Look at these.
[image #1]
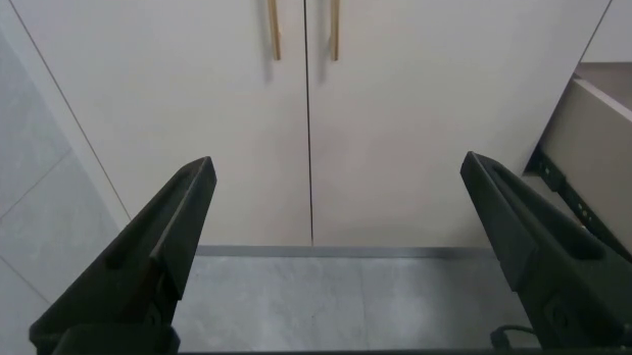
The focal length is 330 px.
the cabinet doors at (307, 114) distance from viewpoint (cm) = 50.3
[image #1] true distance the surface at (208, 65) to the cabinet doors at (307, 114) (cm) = 15.6
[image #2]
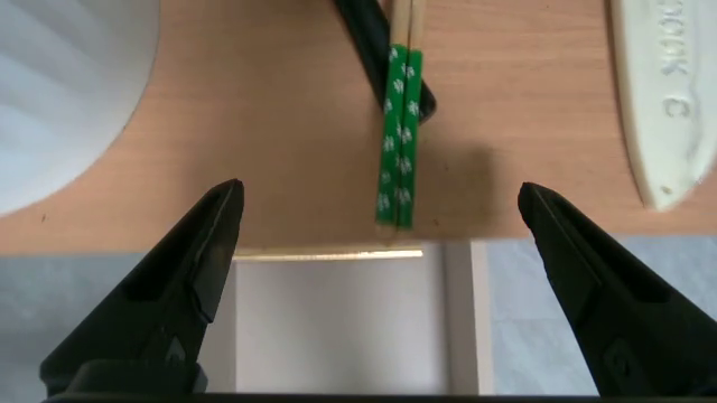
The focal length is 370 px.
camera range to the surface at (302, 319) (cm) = 54.0
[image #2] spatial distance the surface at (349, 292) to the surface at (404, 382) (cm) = 15.3
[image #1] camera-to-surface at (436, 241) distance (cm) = 69.3
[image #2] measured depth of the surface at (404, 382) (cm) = 52.9
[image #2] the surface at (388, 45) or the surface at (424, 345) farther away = surface at (424, 345)
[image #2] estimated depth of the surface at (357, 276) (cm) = 54.0
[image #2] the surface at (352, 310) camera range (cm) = 54.0
